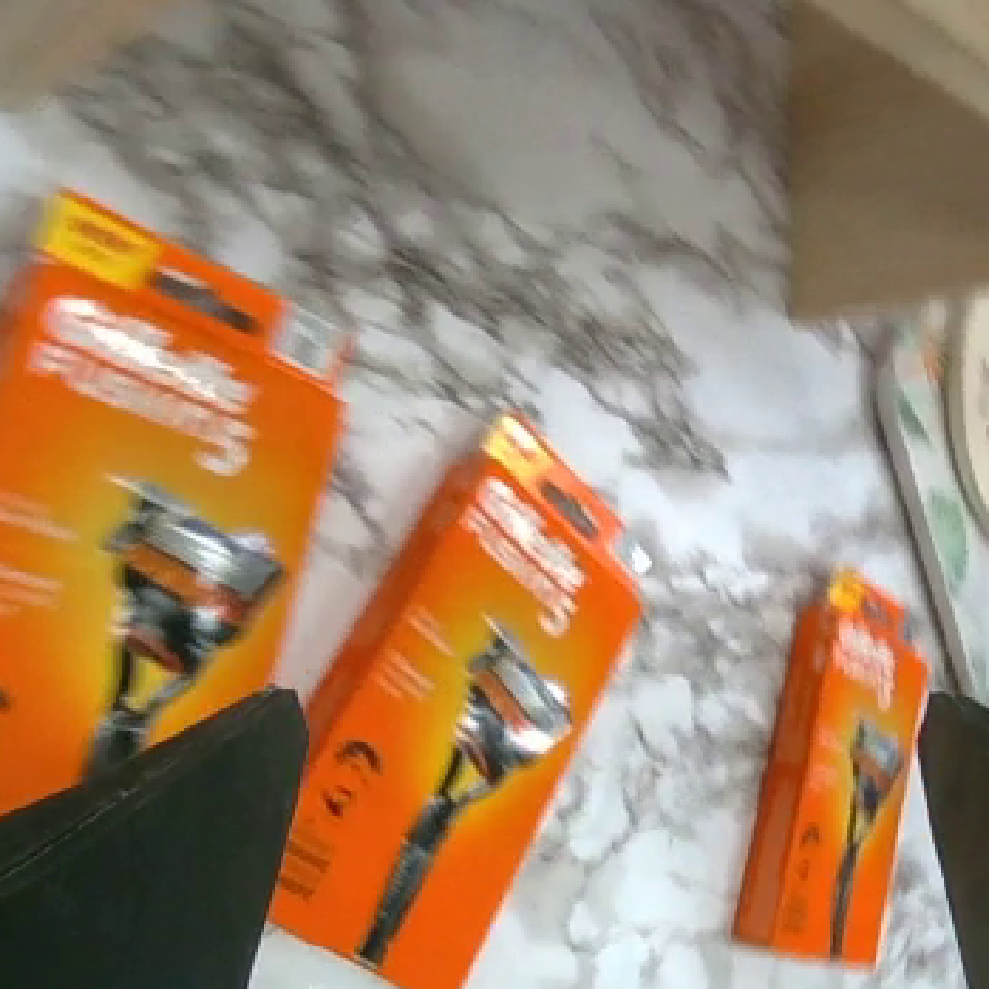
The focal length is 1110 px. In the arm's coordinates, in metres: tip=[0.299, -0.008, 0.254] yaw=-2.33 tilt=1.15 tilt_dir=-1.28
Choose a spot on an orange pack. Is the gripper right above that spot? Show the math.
Orange pack: at (92, 605)
Where the gripper would land: (33, 666)
Gap right in the image ≈ 0.015 m
Gap up in the image ≈ 0.017 m
Image right, in the arm's axes = (cos(yaw), sin(yaw)) = (cos(-2.33), sin(-2.33)) = (-0.688, -0.725)
Image up, in the arm's axes = (-sin(yaw), cos(yaw)) = (0.725, -0.688)
Move = gap right × image right + gap up × image up = 0.015 × (-0.688, -0.725) + 0.017 × (0.725, -0.688) = (0.002, -0.023) m
Goal = tip + move = (0.299, -0.008) + (0.002, -0.023) = (0.301, -0.031) m
Length of the move = √(0.002² + (-0.023)²) = 0.023 m
Lined up (within 0.02 m)? 0.023 ≥ 0.02, so no
